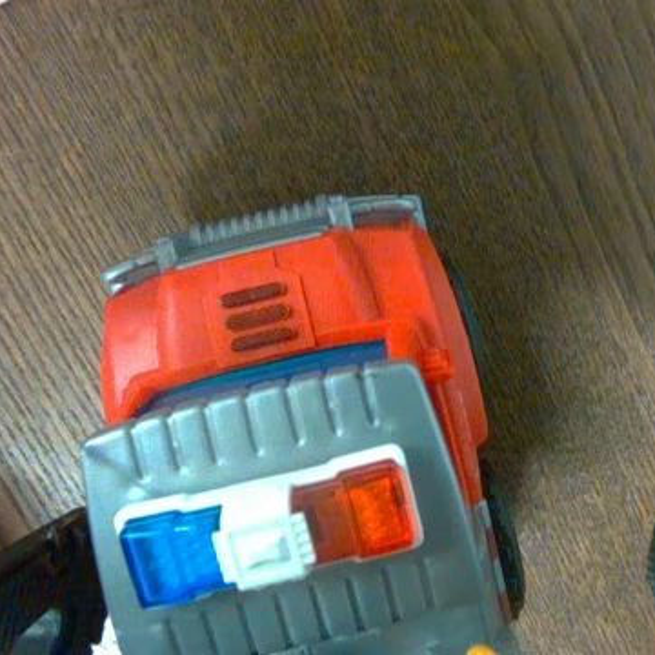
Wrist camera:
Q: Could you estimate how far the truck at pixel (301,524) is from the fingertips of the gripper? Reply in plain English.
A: Right now, the truck at pixel (301,524) is 39 millimeters from the gripper tips.
